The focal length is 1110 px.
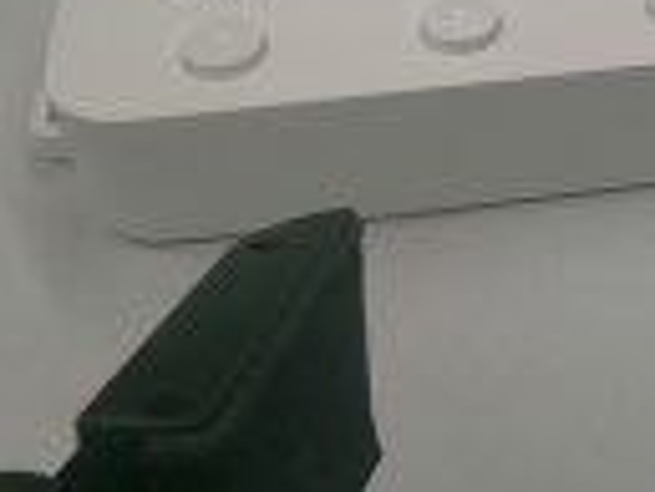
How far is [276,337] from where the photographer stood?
82 millimetres

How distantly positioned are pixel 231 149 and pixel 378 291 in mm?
36

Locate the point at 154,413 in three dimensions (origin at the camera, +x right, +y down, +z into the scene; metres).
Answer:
(-0.011, 0.011, 0.076)

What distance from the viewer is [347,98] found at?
19.1 cm

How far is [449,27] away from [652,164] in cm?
4.6

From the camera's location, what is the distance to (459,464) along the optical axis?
0.579 ft

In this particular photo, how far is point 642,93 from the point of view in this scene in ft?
0.622

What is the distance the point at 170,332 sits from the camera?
8.5cm

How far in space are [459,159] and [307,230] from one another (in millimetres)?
105

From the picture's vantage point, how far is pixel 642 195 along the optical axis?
0.207 m

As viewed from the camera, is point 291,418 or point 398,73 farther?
point 398,73

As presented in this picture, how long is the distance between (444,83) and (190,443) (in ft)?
0.419

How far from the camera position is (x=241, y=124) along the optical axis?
0.638 feet

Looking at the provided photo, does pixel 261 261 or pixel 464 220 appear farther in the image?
pixel 464 220

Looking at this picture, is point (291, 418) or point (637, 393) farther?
point (637, 393)

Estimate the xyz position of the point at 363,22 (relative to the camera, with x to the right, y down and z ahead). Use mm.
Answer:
(7, -41, 202)

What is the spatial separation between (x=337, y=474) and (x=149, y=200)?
12.2 centimetres

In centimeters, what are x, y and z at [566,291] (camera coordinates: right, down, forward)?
(4.3, 0.8, 19.5)

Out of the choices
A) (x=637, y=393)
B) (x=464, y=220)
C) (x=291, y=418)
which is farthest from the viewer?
(x=464, y=220)

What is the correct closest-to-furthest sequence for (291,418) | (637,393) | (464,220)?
(291,418) < (637,393) < (464,220)

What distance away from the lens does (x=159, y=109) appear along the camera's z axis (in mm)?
194

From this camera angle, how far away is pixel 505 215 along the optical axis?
0.686ft
